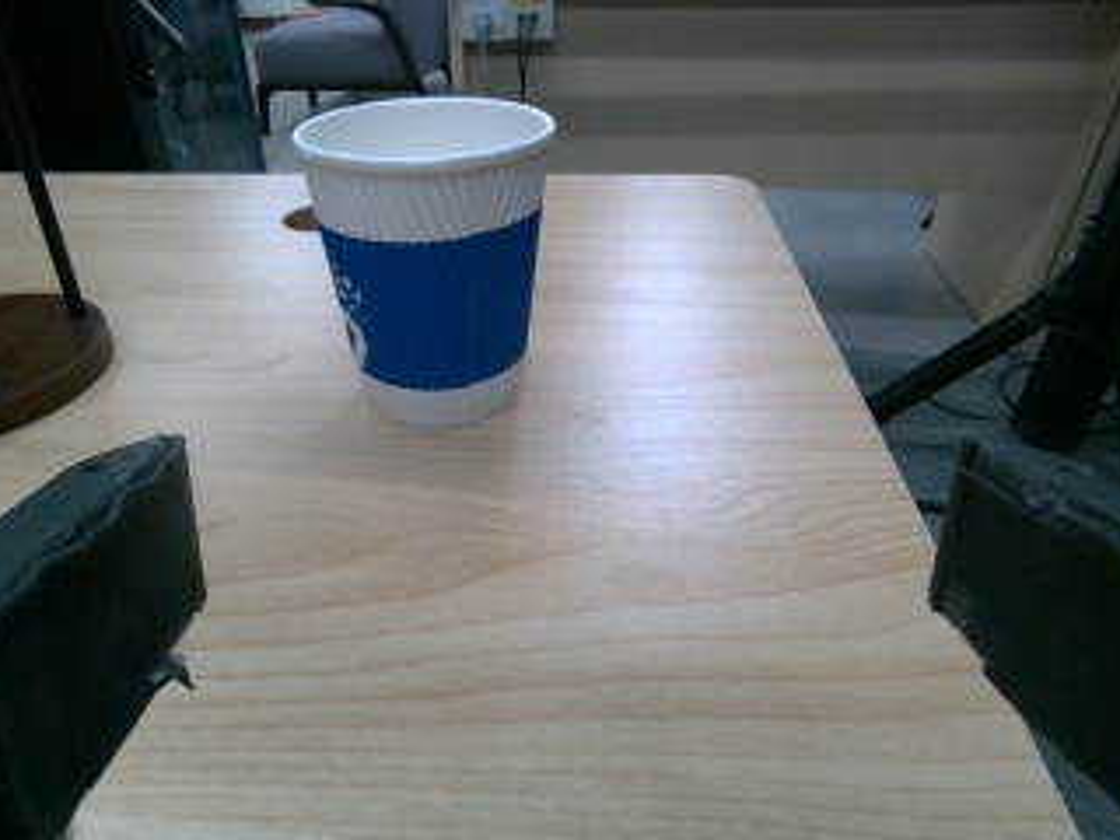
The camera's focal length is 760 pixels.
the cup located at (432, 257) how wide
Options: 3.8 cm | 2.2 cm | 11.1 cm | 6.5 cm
6.5 cm
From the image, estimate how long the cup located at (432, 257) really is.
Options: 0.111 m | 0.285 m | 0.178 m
0.111 m
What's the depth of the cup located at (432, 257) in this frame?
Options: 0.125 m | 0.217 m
0.217 m
